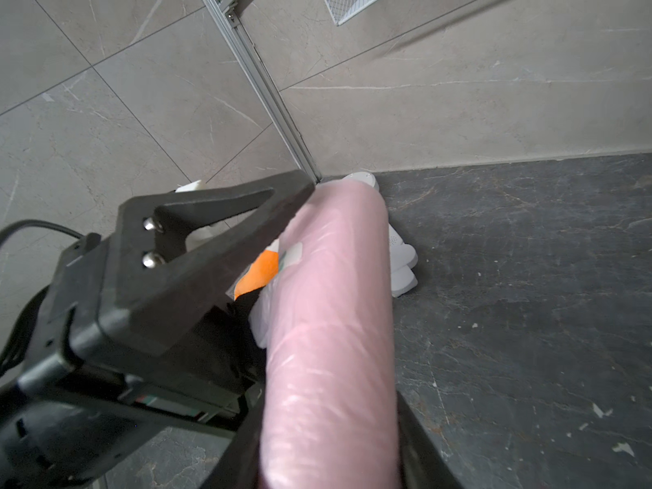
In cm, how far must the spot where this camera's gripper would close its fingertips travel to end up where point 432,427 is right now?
22.5

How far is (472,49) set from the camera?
401 millimetres

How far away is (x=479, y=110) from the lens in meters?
0.45

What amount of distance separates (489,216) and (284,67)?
538 millimetres

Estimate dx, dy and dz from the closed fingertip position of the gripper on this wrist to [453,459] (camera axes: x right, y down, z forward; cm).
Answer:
(11.0, 12.7, 14.3)

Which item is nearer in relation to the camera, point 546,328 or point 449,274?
point 546,328

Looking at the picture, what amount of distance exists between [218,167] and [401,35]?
459 mm

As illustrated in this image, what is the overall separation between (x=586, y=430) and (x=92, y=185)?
73.2 centimetres

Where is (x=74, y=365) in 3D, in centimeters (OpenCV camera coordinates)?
(-7.3, 3.3, 8.2)

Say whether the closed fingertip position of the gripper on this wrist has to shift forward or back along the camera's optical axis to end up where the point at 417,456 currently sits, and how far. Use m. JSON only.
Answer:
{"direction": "back", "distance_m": 0.033}

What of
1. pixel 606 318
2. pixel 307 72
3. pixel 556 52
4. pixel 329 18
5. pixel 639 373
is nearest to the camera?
pixel 639 373

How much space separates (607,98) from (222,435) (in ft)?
1.73

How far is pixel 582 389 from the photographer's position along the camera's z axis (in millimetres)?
226

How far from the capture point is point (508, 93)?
0.40 m

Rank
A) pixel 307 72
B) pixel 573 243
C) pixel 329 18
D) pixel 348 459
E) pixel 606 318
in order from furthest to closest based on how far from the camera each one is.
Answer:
pixel 307 72, pixel 329 18, pixel 573 243, pixel 606 318, pixel 348 459

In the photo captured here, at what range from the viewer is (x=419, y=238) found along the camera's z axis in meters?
0.43

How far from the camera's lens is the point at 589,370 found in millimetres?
231

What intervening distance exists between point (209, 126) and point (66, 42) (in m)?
0.24

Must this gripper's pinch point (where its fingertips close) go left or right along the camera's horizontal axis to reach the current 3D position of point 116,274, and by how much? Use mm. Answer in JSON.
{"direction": "left", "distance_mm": 70}

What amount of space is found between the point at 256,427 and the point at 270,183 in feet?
0.27

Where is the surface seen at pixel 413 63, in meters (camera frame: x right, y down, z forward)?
(0.149, -0.288, 0.464)

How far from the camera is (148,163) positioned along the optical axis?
56.0cm

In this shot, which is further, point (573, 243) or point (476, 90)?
point (476, 90)

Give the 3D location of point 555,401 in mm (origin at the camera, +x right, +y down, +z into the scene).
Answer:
(198, 127, 229)

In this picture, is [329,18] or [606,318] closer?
[606,318]

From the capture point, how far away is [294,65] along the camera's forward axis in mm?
618

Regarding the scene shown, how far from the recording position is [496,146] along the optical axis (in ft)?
1.53
